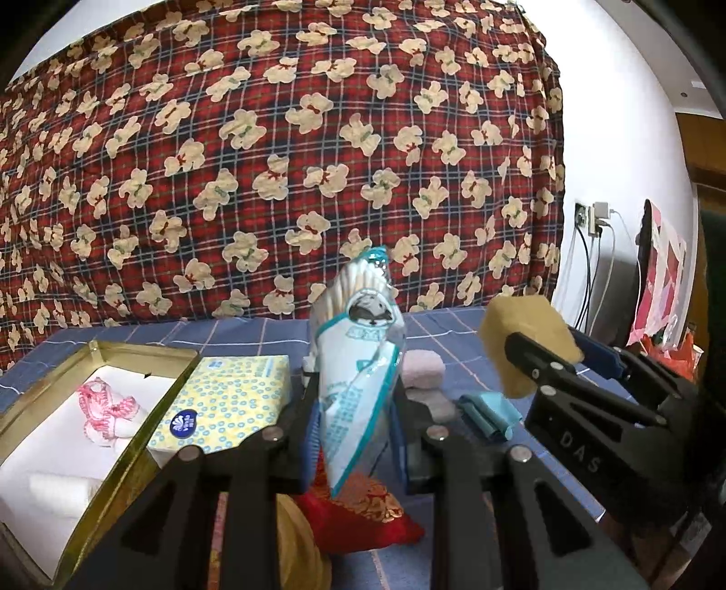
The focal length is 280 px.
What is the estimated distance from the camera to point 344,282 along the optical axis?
139 mm

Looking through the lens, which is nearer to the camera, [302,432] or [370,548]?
[302,432]

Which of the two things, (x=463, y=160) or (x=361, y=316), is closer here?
(x=361, y=316)

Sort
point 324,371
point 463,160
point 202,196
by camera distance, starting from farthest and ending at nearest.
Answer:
point 463,160 > point 202,196 > point 324,371

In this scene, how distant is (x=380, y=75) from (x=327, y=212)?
10.89 inches

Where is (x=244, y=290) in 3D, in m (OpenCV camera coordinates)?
(-0.192, -0.035, 0.454)

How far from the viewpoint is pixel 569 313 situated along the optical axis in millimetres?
673

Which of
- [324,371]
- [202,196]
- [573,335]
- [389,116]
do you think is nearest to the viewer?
[324,371]

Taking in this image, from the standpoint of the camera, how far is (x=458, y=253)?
1.730 ft

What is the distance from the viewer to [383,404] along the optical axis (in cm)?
9.4

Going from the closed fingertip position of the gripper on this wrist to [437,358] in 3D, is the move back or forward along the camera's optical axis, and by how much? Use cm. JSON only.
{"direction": "forward", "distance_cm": 16.1}

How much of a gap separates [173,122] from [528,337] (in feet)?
1.78

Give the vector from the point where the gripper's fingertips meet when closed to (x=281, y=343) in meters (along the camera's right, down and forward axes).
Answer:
(-0.108, 0.014, 0.268)

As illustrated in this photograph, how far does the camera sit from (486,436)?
21.5 centimetres

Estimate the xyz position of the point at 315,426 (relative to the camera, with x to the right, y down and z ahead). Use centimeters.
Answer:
(-1.4, 3.9, 8.8)

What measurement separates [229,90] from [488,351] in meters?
0.51

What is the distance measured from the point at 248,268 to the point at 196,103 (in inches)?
12.48

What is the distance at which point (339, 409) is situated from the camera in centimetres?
9.1

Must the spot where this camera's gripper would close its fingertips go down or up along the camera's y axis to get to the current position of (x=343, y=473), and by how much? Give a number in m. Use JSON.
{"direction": "down", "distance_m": 0.019}

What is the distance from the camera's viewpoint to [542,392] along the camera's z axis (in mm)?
85

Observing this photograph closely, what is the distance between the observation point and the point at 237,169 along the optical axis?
0.37 metres

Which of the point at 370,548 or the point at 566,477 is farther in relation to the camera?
the point at 566,477

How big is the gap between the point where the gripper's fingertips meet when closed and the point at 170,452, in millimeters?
132

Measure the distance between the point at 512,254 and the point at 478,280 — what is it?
4.25 inches

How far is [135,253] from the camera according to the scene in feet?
1.21

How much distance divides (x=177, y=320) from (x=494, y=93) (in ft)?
2.67

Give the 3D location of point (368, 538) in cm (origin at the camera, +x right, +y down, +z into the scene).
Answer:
(0.7, 11.7, 10.7)
